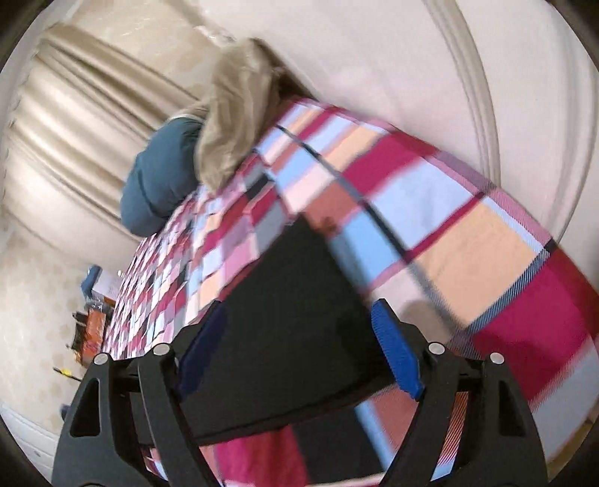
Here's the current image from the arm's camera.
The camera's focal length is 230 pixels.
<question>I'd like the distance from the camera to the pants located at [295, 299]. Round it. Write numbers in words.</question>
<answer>Twenty centimetres</answer>
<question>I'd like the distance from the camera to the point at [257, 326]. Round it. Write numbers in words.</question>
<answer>Twenty-two centimetres</answer>
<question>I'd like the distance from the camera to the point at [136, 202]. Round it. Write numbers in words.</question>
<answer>Seventy-seven centimetres</answer>
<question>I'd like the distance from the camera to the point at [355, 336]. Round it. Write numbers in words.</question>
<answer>Fifteen centimetres</answer>
